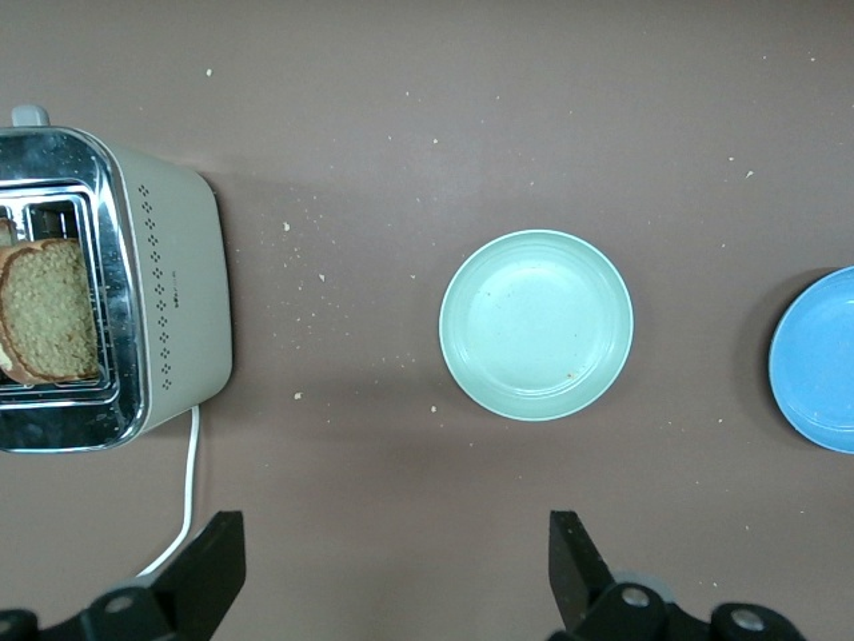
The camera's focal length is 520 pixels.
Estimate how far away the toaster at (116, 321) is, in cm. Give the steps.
True size ~ 23.1 cm
Edge pixels: (116, 146), (116, 445)
Size in pixels = 445 - 146 = 299 px
Depth = focal length * true size / size in pixels = 520 * 23.1 / 299 = 40.2 cm
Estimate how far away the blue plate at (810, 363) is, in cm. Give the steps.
True size ~ 16.2 cm
Edge pixels: (811, 285), (811, 440)
Size in pixels = 440 - 285 = 155 px
Depth = focal length * true size / size in pixels = 520 * 16.2 / 155 = 54.3 cm
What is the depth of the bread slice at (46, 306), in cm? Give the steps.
True size ~ 10.3 cm
Edge pixels: (44, 241), (49, 382)
Size in pixels = sqrt((49 - 44)**2 + (382 - 241)**2) = 141 px
Depth = focal length * true size / size in pixels = 520 * 10.3 / 141 = 38.0 cm
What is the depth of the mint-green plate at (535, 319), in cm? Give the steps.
True size ~ 19.9 cm
Edge pixels: (439, 325), (633, 325)
Size in pixels = 633 - 439 = 194 px
Depth = focal length * true size / size in pixels = 520 * 19.9 / 194 = 53.3 cm
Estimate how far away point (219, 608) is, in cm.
13.4
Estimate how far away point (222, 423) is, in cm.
58.1
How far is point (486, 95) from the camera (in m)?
0.526
